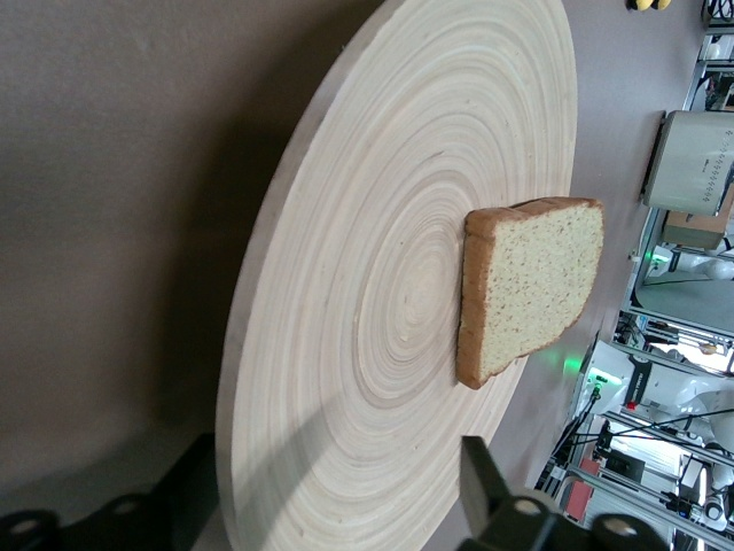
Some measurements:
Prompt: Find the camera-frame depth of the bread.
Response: approx. 292 mm

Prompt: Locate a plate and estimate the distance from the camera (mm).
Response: x=379, y=299, 203 mm

